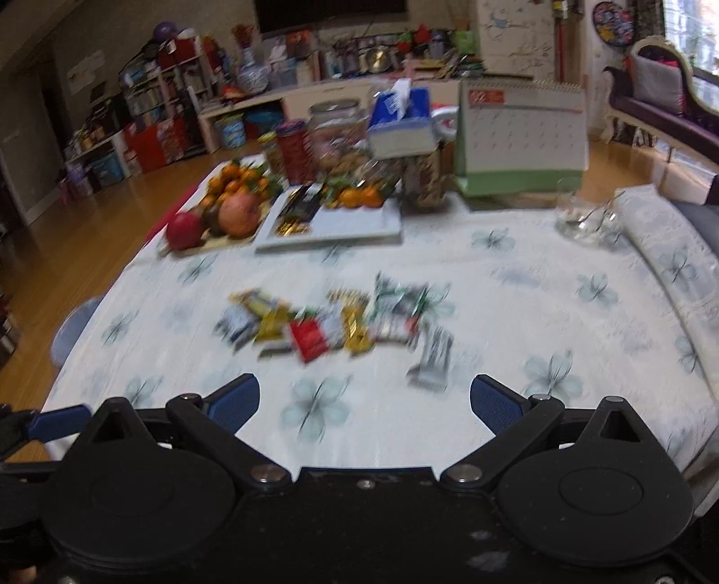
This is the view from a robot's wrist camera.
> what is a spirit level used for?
it's used to check whether a surface is perfectly horizontal or vertical.
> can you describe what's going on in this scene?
a table with a white flowered cloth has a pile of small wrapped items in the middle, with fruit, jars, a tissue pack and a desk calendar toward the back. behind it is a room with a wooden floor, cluttered shelves and a purple sofa. a black gripper with two blue-padded fingers is at the bottom of the view.
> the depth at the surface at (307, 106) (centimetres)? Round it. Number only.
215
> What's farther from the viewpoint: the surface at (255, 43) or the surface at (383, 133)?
surface at (255, 43)
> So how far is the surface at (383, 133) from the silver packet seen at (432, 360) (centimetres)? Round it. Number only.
34
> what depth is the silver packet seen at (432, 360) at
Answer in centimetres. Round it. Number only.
36
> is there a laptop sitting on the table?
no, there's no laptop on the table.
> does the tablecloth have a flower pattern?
yes, it does
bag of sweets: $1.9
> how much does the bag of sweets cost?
$1.9
